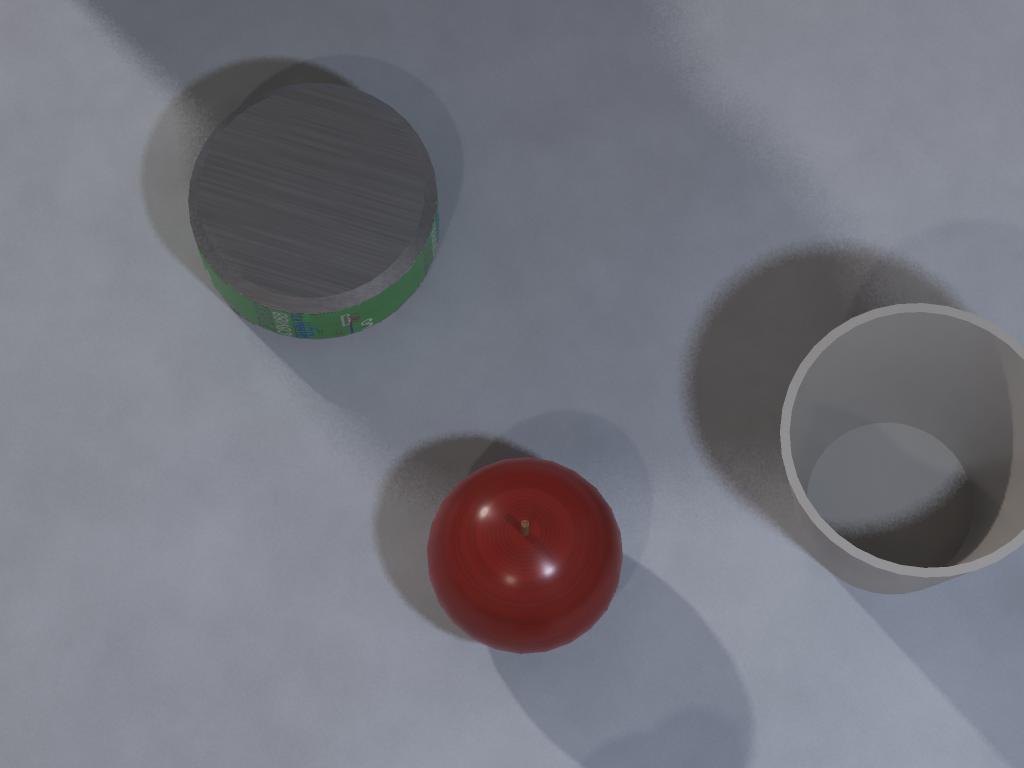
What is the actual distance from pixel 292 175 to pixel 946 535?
9.97 inches

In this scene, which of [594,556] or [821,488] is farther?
[821,488]

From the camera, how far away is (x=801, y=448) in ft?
2.708

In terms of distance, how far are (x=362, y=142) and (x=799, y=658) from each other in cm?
22.9

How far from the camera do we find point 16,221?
2.931 feet

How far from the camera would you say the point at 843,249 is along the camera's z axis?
0.889 meters

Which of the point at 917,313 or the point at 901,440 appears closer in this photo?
the point at 917,313

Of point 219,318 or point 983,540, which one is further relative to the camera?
point 219,318

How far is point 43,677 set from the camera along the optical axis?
84.2 centimetres

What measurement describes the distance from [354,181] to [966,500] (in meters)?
0.234

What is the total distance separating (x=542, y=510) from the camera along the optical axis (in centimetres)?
80.0

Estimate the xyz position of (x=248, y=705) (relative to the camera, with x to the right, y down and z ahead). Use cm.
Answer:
(-8.8, 10.7, 83.9)

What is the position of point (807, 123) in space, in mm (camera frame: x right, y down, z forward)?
(106, -93, 904)

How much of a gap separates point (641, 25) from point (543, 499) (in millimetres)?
206

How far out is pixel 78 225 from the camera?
893 millimetres

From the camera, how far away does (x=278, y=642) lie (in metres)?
0.846

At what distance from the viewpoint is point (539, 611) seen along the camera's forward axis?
31.41 inches
